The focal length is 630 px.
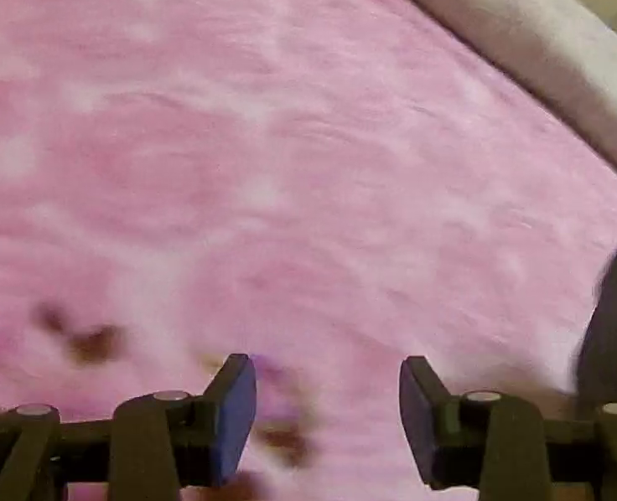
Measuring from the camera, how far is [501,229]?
0.469m

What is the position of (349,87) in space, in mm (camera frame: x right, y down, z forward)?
(32, -127, 478)

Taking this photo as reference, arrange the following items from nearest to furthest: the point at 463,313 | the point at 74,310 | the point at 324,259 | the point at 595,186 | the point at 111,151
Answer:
the point at 74,310, the point at 111,151, the point at 324,259, the point at 463,313, the point at 595,186

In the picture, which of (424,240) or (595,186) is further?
(595,186)

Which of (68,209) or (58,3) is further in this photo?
(58,3)

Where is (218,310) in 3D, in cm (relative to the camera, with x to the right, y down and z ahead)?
(-3.6, 2.4, 25.2)

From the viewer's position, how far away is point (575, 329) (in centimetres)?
43.6

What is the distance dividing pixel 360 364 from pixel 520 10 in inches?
23.72

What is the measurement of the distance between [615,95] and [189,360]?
2.365 ft

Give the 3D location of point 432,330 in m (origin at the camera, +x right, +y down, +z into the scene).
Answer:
(0.067, 0.043, 0.331)

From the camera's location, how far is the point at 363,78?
1.655ft

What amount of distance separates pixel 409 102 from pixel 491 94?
0.195 meters

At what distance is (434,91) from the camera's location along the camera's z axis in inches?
22.67

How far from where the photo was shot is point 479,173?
51.4 cm

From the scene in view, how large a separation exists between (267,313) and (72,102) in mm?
137

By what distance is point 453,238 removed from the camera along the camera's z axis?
417mm

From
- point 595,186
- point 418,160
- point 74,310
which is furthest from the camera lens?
point 595,186

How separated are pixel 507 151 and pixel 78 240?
18.08 inches

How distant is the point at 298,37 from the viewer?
484mm

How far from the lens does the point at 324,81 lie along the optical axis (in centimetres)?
45.8

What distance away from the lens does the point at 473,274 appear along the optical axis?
0.400m

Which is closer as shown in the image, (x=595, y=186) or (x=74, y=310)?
(x=74, y=310)

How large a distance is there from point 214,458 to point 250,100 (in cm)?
31.1
